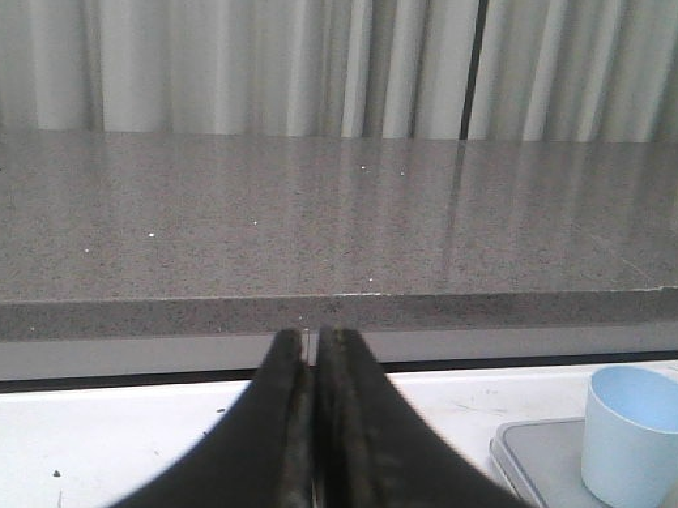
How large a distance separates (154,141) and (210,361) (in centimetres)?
57.7

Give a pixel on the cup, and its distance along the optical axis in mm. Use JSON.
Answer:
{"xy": [642, 436], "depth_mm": 439}

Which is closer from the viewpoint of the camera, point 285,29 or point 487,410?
point 487,410

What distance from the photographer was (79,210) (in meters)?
0.78

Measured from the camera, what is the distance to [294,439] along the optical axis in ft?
0.28

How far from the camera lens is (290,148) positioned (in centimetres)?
111.5

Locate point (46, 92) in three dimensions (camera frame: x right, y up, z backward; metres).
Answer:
(-0.501, 0.277, -1.082)

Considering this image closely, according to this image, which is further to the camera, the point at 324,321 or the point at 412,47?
the point at 412,47

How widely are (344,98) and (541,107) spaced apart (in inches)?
15.33

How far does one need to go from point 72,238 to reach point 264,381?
0.67 meters

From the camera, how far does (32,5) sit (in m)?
1.02

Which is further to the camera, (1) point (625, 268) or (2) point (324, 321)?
(1) point (625, 268)

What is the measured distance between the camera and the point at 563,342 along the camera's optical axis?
710 mm

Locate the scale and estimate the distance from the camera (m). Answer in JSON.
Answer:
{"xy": [541, 461], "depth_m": 0.518}

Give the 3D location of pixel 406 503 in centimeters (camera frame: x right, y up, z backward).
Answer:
(0.7, -2.6, -6.7)

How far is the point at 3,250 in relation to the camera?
2.183 feet

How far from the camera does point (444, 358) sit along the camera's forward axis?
2.265ft

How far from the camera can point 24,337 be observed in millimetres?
588

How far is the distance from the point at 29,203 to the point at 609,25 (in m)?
1.05
